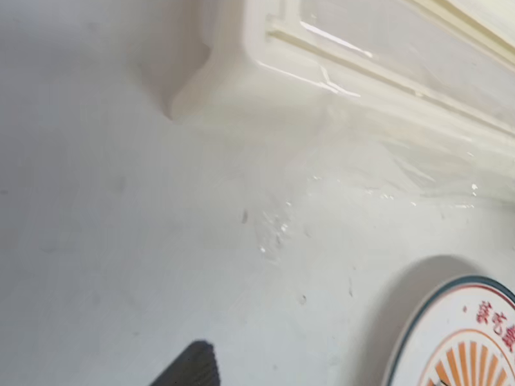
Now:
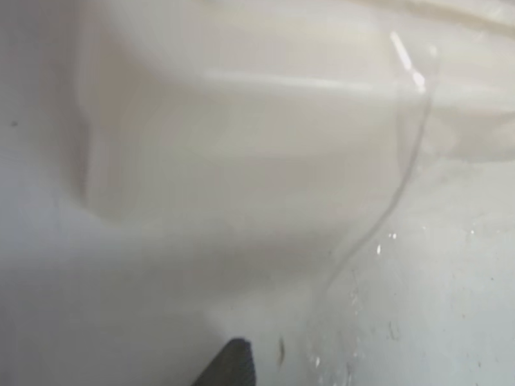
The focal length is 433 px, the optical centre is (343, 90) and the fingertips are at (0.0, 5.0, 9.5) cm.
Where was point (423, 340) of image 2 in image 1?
[323, 242]
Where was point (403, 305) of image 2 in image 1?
[315, 219]
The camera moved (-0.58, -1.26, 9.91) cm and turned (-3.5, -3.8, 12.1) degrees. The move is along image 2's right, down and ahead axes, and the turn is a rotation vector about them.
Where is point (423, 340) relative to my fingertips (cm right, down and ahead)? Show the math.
In image 1: (323, 242)
Lens distortion: small
Corrected for the turn = (323, 242) rotated by (3.5, 3.8, -12.1) degrees = (381, 211)
Shift in y = 211 - 340 = -129 px
Pixels from centre = 211 - 90 = 121 px
Depth = (focal length * move down - pixels from centre * move ahead) / shift = (433 * (-1.26) - 121 * 9.91) / (-129) = (-545.58 - 1199.11) / (-129) = -1744.69 / (-129) = 13.5 cm
Right of the camera ≈ 2.5 cm
Down from the camera ≈ 7.2 cm
Offset = (right, down, depth) - fingertips = (2.5, 7.2, 13.5) - (0.0, 5.0, 9.5) = (2.5, 2.2, 4.0) cm
Would closing now pinch that exact spot? no
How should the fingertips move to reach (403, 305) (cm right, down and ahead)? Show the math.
In image 1: (315, 219)
Lens distortion: small
Corrected for the turn = (315, 219) rotated by (3.5, 3.8, -12.1) degrees = (368, 191)
Shift in y = 191 - 305 = -114 px
Pixels from centre = 191 - 90 = 101 px
Depth = (focal length * move down - pixels from centre * move ahead) / shift = (433 * (-1.26) - 101 * 9.91) / (-114) = (-545.58 - 1000.91) / (-114) = -1546.49 / (-114) = 13.6 cm
Right of the camera ≈ 1.9 cm
Down from the camera ≈ 6.3 cm
Offset = (right, down, depth) - fingertips = (1.9, 6.3, 13.6) - (0.0, 5.0, 9.5) = (1.9, 1.3, 4.1) cm
Would closing now pinch that exact spot? no
